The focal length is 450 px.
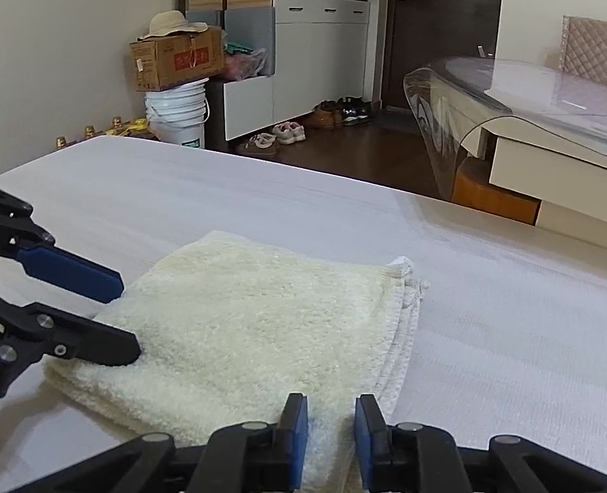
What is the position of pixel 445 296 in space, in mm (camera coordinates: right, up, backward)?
(81, -27, -247)

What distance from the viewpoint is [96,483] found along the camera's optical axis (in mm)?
71

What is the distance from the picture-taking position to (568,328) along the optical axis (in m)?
0.221

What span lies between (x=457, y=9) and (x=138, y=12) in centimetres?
214.8

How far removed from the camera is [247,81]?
7.309 feet

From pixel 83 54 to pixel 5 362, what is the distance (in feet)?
6.626

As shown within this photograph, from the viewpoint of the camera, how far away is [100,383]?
0.552ft

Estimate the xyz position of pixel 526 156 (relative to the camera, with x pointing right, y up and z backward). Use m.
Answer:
(0.168, 0.073, -0.310)

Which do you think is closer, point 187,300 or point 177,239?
point 187,300

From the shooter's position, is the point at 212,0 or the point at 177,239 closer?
the point at 177,239

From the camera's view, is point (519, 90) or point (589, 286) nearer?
point (589, 286)

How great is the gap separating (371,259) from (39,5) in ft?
6.280

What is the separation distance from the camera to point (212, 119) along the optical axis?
218.6 cm

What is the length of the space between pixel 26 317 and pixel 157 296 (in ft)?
0.235

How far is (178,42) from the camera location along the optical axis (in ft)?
6.021

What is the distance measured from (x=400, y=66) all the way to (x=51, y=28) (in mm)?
2519

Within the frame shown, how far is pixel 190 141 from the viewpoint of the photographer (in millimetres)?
2071

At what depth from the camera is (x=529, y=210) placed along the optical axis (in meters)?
0.338

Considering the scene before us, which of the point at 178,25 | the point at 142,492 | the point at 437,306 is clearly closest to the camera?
the point at 142,492

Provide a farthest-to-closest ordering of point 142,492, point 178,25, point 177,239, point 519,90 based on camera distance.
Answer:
1. point 178,25
2. point 519,90
3. point 177,239
4. point 142,492

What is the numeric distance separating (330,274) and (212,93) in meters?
2.111

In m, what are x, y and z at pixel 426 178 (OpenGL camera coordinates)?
(0.613, 0.353, -2.189)

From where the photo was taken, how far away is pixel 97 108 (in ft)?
6.073
